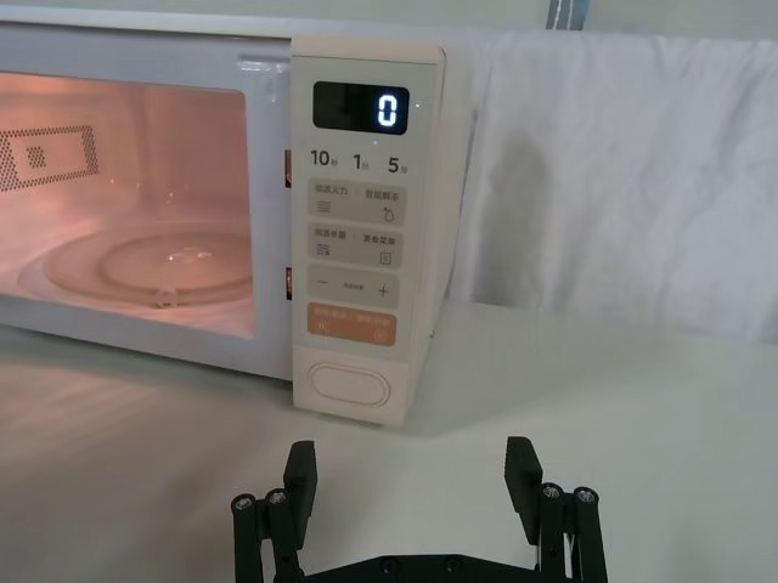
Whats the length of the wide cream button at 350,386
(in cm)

5.8 centimeters.

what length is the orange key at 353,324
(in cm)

5.8 centimeters.

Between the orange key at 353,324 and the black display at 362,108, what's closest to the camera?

The black display.

